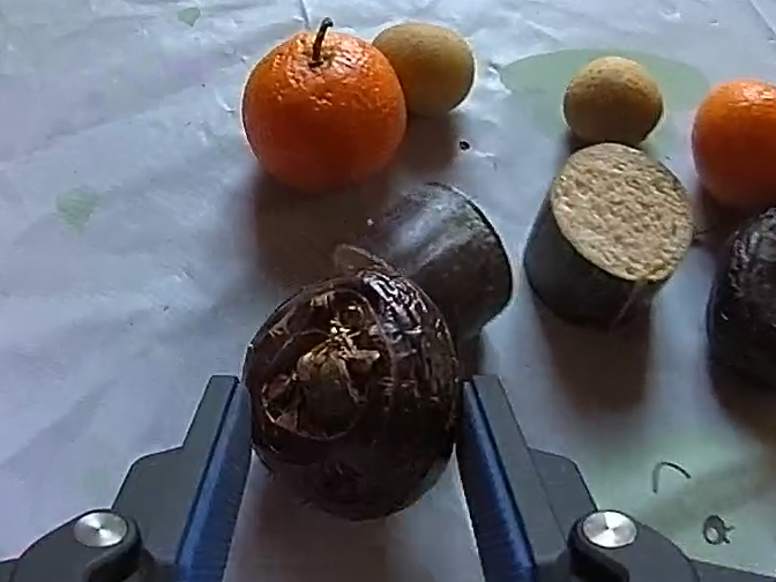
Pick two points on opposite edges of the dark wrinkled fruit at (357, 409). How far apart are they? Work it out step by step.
Real size: about 4.1 cm
Edges: (317, 283), (391, 513)
Size in the image = sqrt((391 - 317)^2 + (513 - 283)^2) = 242 px
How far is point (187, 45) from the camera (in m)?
0.20
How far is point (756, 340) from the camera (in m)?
0.14
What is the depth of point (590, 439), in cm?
14.1
